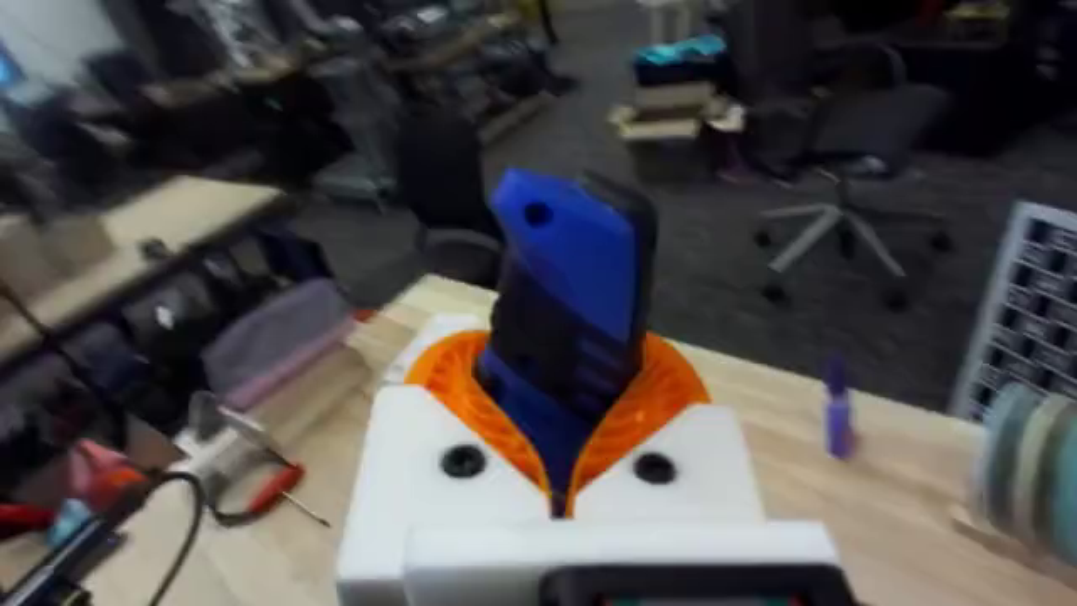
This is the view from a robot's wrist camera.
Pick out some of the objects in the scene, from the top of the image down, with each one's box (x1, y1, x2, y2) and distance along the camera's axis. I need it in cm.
1. black office chair: [722, 0, 951, 308], 206.3 cm
2. black office chair: [84, 50, 153, 108], 437.8 cm
3. black office chair: [0, 79, 121, 207], 400.7 cm
4. cardboard box: [609, 82, 742, 182], 315.5 cm
5. black office chair: [395, 108, 503, 288], 188.4 cm
6. cardboard box: [0, 214, 114, 301], 180.1 cm
7. purple glue bottle: [825, 355, 855, 460], 58.7 cm
8. tape roll: [973, 382, 1027, 515], 48.5 cm
9. tape roll: [984, 385, 1040, 532], 45.9 cm
10. tape roll: [1011, 394, 1070, 544], 44.6 cm
11. tape roll: [1033, 401, 1077, 550], 44.0 cm
12. red-handled screwdriver: [247, 463, 330, 527], 77.0 cm

